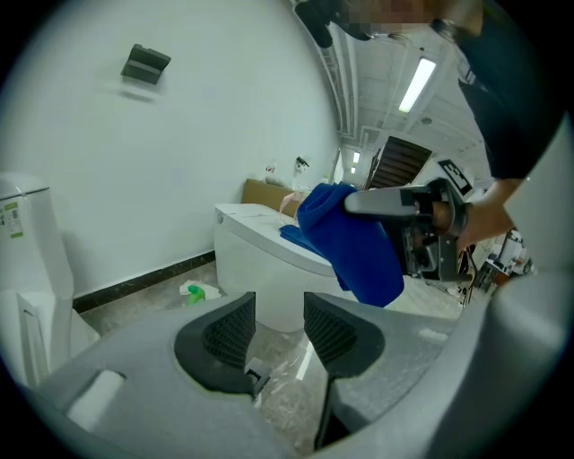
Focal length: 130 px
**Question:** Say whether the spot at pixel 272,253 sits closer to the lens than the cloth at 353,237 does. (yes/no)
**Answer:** no

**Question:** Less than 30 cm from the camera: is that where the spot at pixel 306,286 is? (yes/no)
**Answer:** no

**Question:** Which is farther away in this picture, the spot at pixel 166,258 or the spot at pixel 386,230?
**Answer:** the spot at pixel 166,258

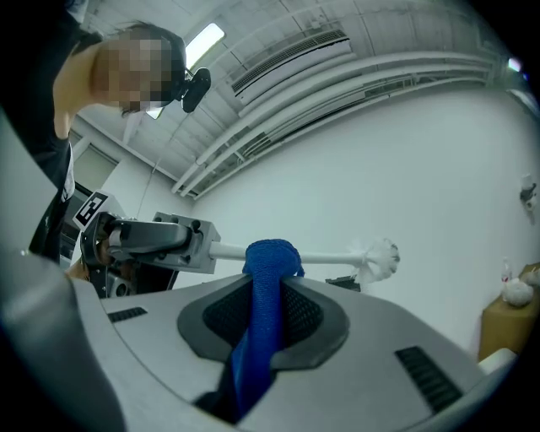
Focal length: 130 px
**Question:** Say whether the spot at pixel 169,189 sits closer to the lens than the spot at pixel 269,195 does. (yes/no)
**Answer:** no

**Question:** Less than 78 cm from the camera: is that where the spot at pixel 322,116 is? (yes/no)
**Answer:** no

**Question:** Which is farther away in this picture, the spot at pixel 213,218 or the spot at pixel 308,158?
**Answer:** the spot at pixel 213,218

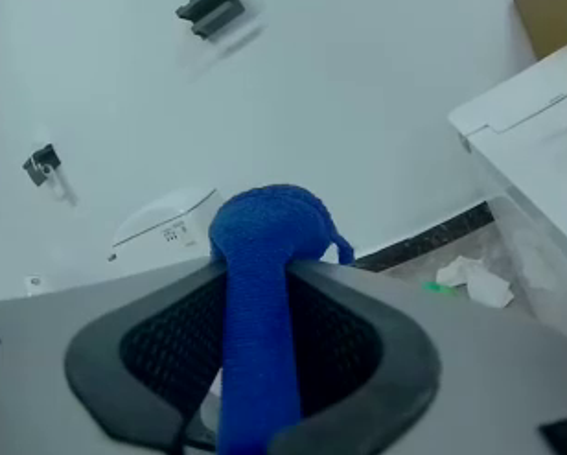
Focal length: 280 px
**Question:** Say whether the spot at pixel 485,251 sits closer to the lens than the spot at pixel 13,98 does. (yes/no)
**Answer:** yes

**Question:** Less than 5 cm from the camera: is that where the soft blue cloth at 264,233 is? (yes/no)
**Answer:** no

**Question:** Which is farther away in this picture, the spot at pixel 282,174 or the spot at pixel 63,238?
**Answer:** the spot at pixel 63,238

